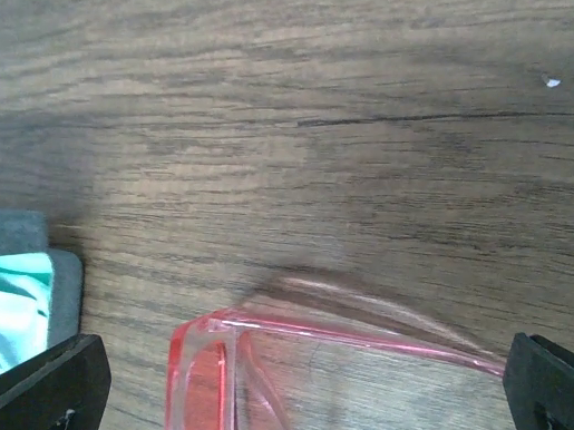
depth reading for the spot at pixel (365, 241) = 14.7 cm
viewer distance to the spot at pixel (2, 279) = 21.9 cm
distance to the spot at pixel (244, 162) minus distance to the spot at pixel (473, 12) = 3.5 cm
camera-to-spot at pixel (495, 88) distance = 13.1 cm
